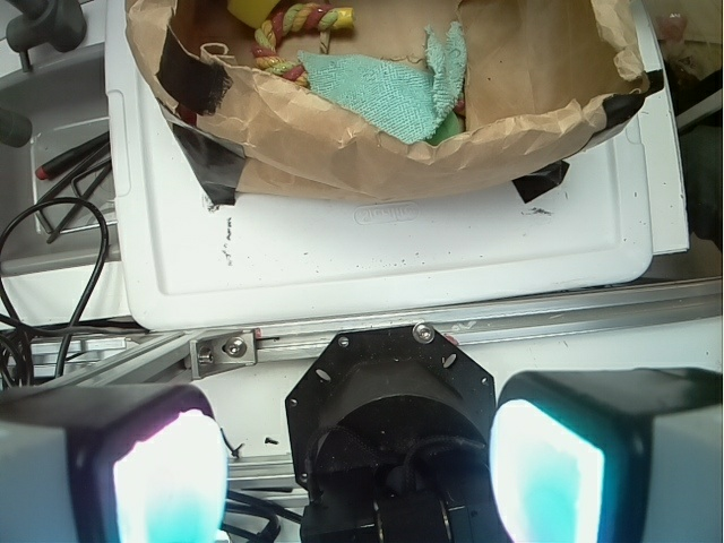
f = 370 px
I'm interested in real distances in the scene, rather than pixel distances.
Can you estimate how far point (458, 328) is from point (289, 28)? Use a full sentence. As the crow flies, point (289, 28) to point (458, 328) is 25.6 cm.
Can you estimate how far point (516, 198) is from point (492, 75)? Use a full sentence. As the crow flies, point (492, 75) to point (516, 198) is 9.5 cm.
Can you estimate how far point (579, 222) is from point (223, 29)? Use a full sentence. As the crow flies, point (223, 29) to point (579, 222) is 30.7 cm.
